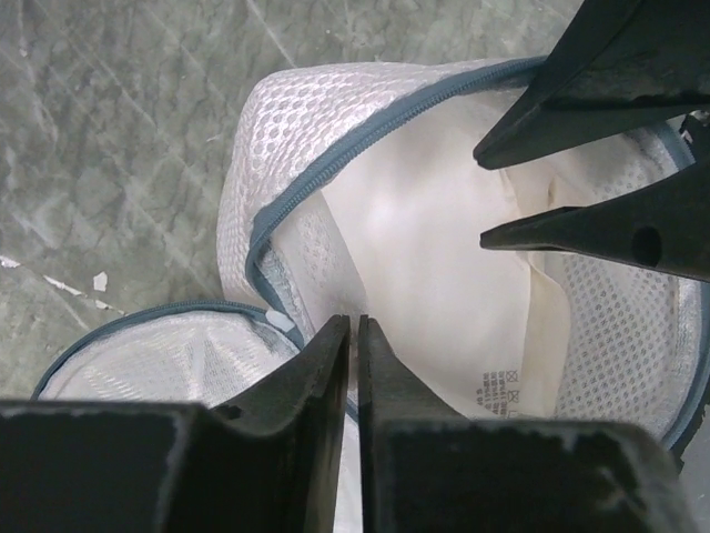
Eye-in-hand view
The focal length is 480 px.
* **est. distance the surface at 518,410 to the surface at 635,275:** 7 centimetres
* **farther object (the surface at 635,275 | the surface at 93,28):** the surface at 93,28
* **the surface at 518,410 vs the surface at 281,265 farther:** the surface at 518,410
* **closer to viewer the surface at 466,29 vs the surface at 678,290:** the surface at 678,290
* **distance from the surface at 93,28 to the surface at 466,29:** 19 centimetres
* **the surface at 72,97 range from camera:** 22 centimetres
